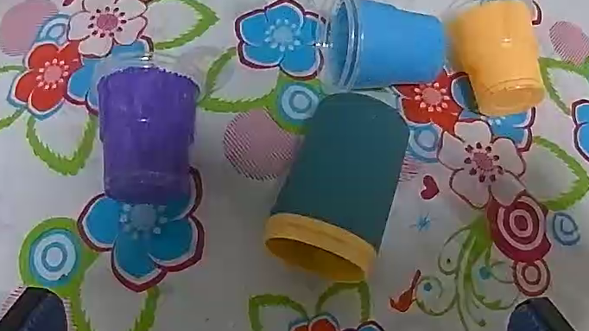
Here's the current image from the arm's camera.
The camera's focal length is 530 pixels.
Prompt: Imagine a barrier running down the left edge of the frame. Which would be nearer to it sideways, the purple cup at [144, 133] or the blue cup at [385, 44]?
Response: the purple cup

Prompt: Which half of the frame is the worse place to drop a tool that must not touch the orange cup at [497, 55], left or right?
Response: right

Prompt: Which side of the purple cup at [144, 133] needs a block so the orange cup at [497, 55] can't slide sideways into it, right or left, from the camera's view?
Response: right

